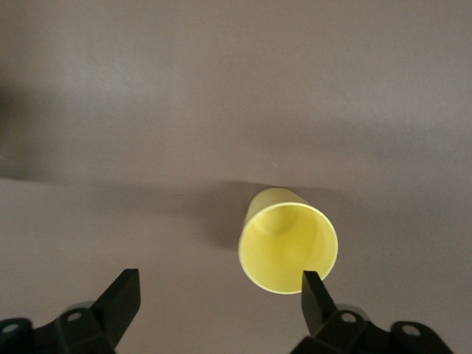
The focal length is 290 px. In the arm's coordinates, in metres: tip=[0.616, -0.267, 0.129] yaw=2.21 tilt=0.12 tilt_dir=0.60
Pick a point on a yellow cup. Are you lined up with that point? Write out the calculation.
Yellow cup: at (289, 239)
Going straight down, the gripper lands at: (228, 213)
Gap right in the picture ≈ 0.060 m
Gap up in the picture ≈ -0.023 m
Picture right, in the arm's axes = (cos(yaw), sin(yaw)) = (cos(2.21), sin(2.21)) = (-0.597, 0.803)
Picture up, in the arm's axes = (-sin(yaw), cos(yaw)) = (-0.803, -0.597)
Move = gap right × picture right + gap up × picture up = 0.060 × (-0.597, 0.803) + (-0.023) × (-0.803, -0.597) = (-0.017, 0.062) m
Goal = tip + move = (0.616, -0.267) + (-0.017, 0.062) = (0.599, -0.205) m
Length of the move = √((-0.017)² + 0.062²) = 0.064 m
Lined up (within 0.02 m)? 0.064 ≥ 0.02, so no
